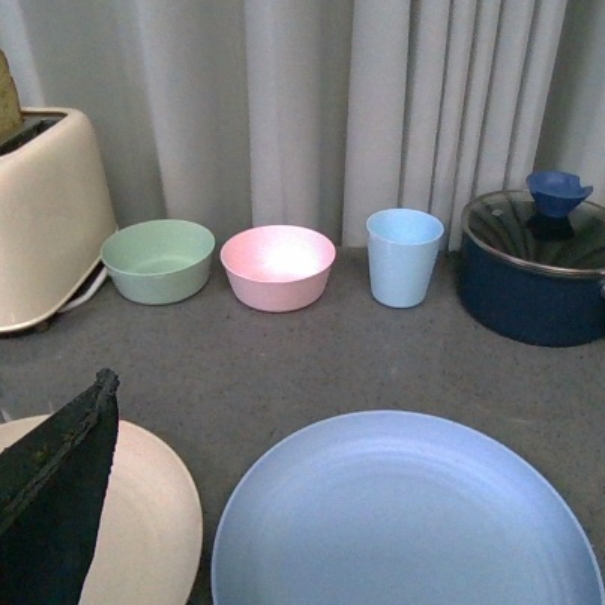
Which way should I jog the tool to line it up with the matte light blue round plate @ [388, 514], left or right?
right
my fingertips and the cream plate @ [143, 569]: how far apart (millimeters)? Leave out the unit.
310
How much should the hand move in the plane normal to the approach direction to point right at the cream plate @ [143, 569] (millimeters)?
left by 107 and down by 257
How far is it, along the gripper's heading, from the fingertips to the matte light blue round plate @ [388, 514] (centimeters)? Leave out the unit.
17.8
